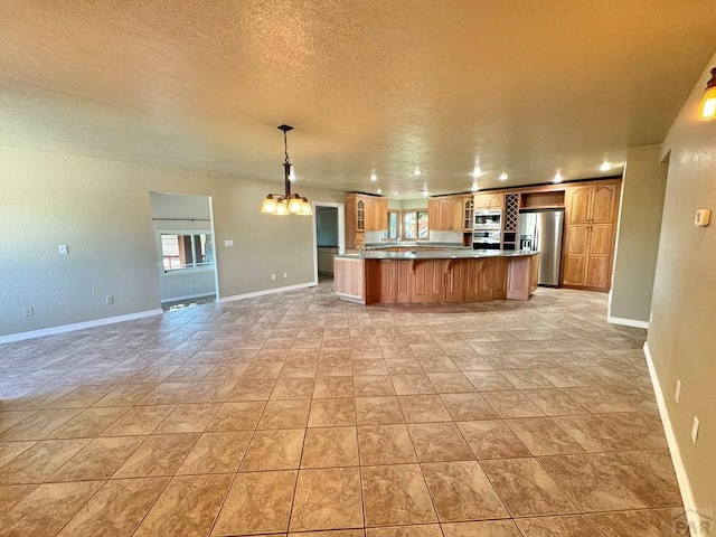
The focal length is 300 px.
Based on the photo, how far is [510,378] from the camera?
2.69 m

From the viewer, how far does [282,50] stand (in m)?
1.70

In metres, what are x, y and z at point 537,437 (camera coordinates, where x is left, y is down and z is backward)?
(-1.15, 1.08, -1.93)

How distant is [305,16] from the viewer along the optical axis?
1.41m

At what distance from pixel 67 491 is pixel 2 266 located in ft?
12.5

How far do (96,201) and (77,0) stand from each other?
3928 mm

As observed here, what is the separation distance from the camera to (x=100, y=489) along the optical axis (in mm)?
1581

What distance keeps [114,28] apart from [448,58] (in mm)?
1779

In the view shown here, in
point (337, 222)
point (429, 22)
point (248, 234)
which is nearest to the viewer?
point (429, 22)

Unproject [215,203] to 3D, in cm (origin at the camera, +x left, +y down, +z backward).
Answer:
(261, -120, -551)

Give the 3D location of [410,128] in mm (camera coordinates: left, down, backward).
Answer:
(-524, -1415, -3035)

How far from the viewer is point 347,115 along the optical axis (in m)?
2.68

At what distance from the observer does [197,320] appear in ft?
15.3

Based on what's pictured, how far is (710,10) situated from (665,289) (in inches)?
77.3

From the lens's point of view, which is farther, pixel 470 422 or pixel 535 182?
pixel 535 182

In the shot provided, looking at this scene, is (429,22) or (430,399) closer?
(429,22)

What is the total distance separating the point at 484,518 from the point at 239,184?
601cm

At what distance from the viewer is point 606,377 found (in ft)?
8.86

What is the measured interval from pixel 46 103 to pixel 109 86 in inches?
30.8

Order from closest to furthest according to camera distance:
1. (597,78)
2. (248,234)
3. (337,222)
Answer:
(597,78)
(248,234)
(337,222)

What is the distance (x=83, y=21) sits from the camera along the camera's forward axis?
1.47 metres

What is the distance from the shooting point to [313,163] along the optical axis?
15.0 ft

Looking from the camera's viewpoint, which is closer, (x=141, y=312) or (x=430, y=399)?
(x=430, y=399)
